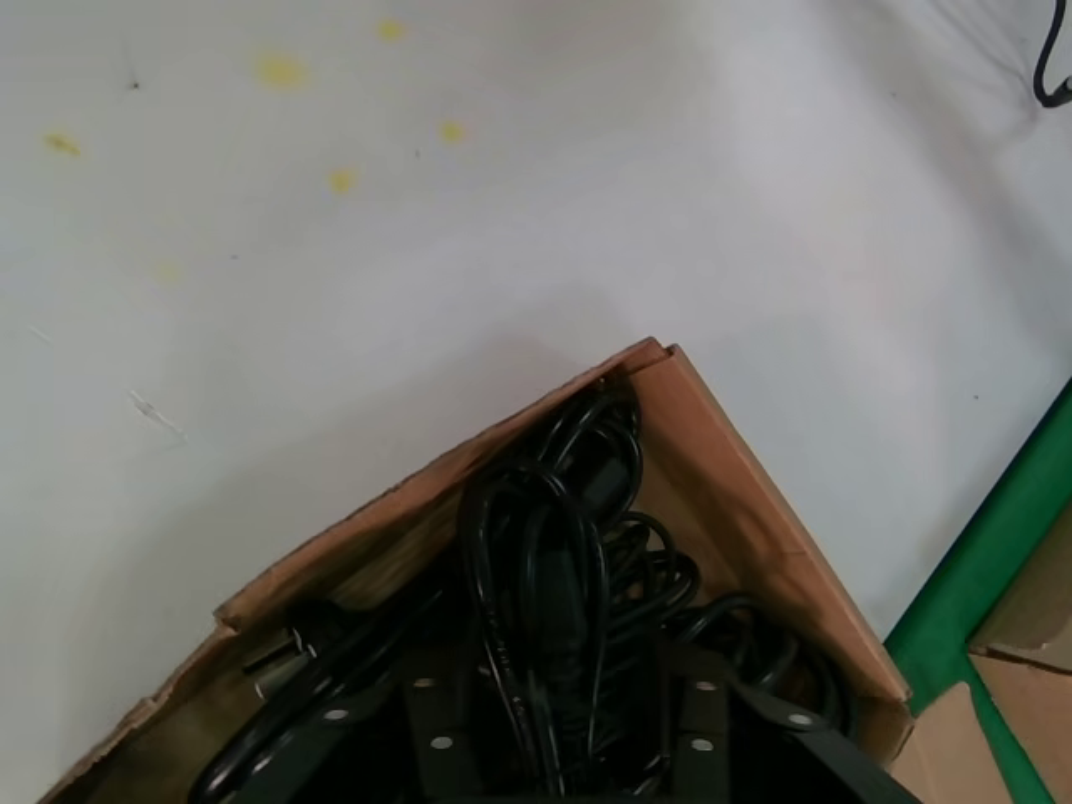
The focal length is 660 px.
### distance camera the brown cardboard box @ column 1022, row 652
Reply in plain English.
31.9 cm, roughly.

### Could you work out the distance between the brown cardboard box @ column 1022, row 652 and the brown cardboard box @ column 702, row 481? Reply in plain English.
About 19.2 cm apart.

